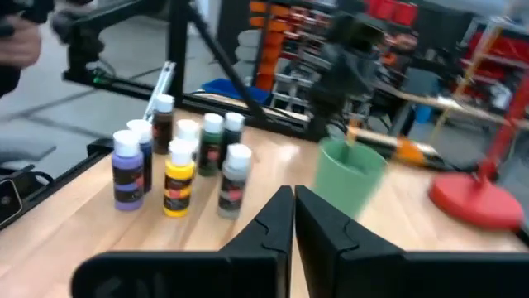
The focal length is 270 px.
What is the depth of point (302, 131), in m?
0.645
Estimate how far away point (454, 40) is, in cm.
387.7
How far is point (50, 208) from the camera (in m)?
0.317
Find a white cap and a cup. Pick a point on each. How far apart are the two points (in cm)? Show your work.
White cap: pixel (126, 137), depth ≈ 30.1 cm
Cup: pixel (342, 185), depth ≈ 31.6 cm
Gap in the image plane ≈ 25.3 cm
Depth gap = 31.6 − 30.1 = 1.5 cm
Total distance = √(gap in the image plane² + depth gap²) = √(25.3² + 1.5²) = 25.3 cm
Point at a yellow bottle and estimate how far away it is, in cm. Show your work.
Location: (178, 162)
Edges: (165, 177), (192, 179)
Size in the image = √((192 − 165)² + (179 − 177)²) = 27 px
Actual size ≈ 3.1 cm
Distance from the camera = focal length × actual size / size in the image = 270 × 3.1 / 27 = 31.0 cm
